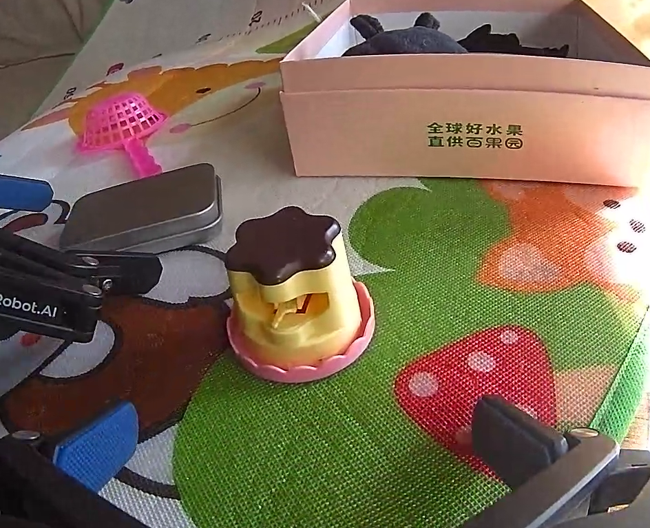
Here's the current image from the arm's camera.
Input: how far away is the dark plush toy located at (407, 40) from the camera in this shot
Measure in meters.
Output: 0.255 meters from the camera.
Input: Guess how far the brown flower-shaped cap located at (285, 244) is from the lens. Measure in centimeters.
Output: Looks like 16.1 centimeters.
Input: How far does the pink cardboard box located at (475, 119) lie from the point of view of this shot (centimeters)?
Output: Roughly 23.8 centimeters from the viewpoint.
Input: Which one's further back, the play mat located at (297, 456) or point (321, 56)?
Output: point (321, 56)
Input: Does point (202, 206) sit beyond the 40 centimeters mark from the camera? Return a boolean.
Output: false
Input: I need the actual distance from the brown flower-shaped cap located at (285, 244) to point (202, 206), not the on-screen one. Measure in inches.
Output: About 3.8 inches.
